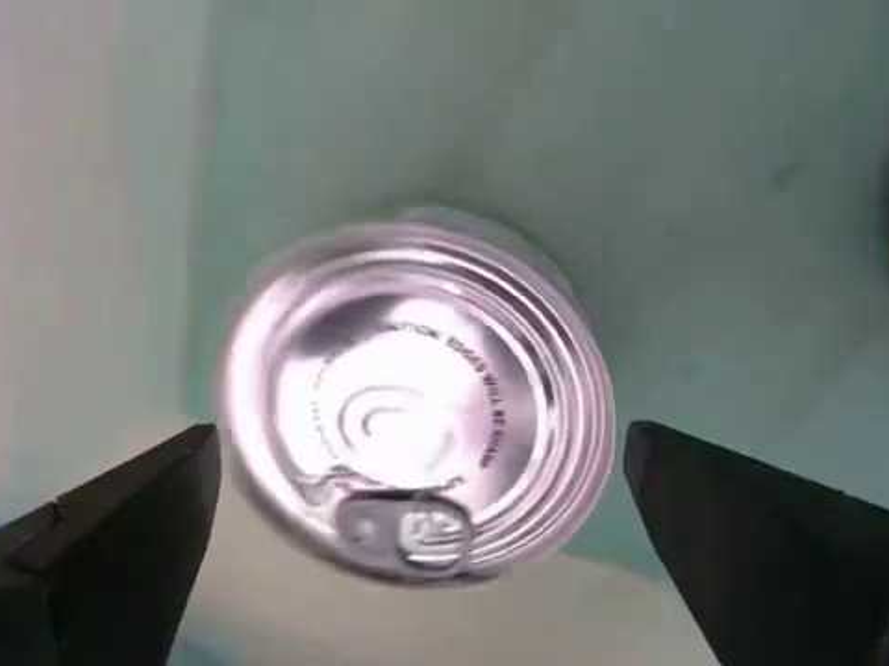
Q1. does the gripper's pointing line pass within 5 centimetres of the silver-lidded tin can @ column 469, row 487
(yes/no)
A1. Yes

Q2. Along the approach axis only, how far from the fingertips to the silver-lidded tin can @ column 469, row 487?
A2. 14 millimetres

